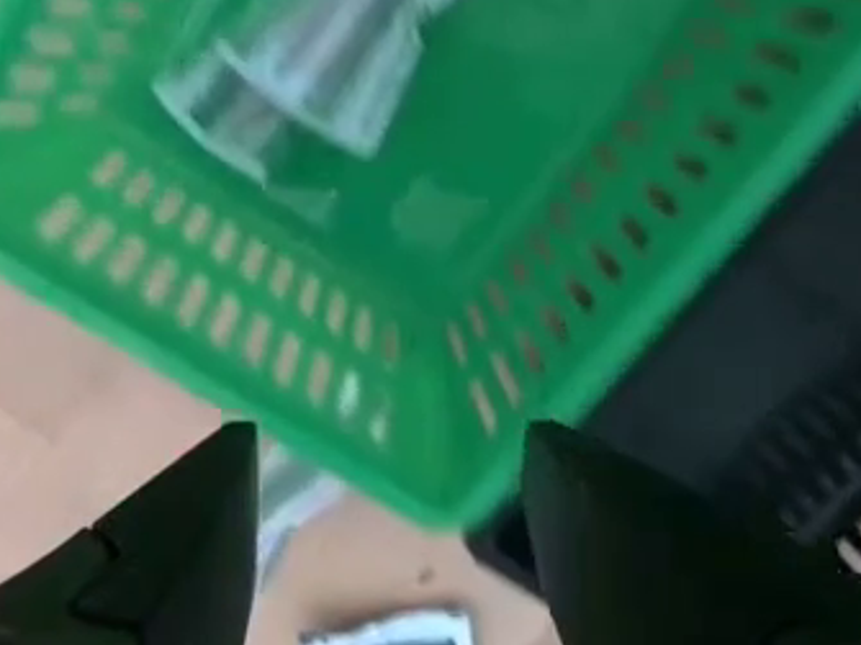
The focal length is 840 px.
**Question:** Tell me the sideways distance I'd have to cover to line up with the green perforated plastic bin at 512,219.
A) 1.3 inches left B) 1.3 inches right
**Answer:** B) 1.3 inches right

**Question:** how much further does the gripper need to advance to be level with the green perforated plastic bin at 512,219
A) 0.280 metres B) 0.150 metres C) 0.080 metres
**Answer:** C) 0.080 metres

